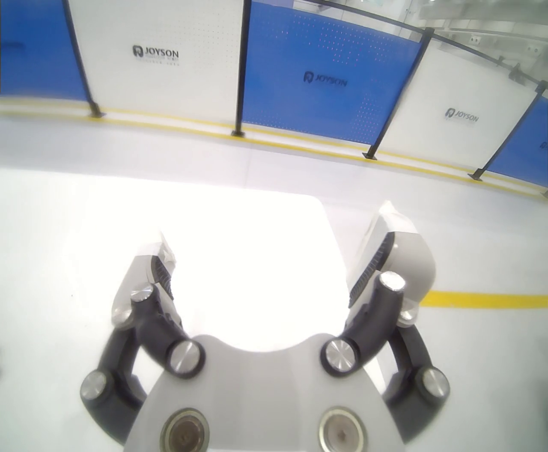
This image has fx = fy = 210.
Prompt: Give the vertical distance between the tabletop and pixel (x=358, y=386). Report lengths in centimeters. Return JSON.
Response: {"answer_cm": 21.7}

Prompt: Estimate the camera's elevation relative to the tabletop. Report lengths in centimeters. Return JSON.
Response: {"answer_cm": 27.9}

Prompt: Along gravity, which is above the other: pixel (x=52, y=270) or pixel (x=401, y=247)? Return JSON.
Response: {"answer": "pixel (x=401, y=247)"}

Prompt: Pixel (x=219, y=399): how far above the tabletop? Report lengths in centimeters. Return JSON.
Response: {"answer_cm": 21.1}

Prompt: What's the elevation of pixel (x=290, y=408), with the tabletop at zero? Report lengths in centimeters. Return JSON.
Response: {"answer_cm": 21.6}

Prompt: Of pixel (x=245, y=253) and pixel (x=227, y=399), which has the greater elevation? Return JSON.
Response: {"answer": "pixel (x=227, y=399)"}

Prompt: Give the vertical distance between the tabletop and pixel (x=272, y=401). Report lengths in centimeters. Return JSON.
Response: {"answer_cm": 21.5}

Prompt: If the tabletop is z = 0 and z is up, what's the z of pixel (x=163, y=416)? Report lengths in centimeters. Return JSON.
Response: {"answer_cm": 20.8}

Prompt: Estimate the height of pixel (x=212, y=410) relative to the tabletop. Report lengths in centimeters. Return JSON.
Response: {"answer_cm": 21.1}

